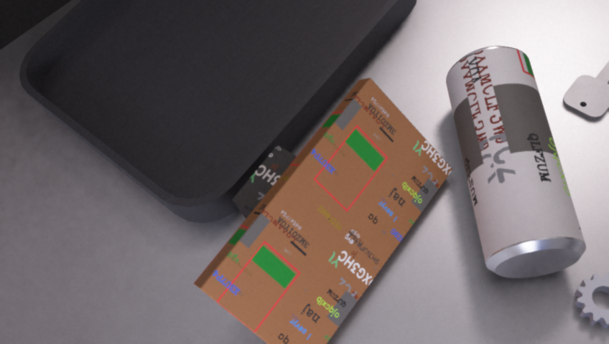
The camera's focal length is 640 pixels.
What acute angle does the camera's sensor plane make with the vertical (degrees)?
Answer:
about 60 deg
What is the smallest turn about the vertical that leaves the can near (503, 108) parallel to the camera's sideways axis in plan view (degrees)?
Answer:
about 86 deg
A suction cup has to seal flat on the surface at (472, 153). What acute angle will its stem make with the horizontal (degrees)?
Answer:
about 33 deg
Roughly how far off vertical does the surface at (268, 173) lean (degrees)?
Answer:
about 90 deg
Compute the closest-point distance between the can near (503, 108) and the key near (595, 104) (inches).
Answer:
about 1.0 inches
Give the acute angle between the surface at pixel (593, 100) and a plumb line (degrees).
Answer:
about 90 deg
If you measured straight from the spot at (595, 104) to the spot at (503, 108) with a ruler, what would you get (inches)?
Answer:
about 3.4 inches
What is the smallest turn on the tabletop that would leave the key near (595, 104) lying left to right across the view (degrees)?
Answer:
about 49 deg
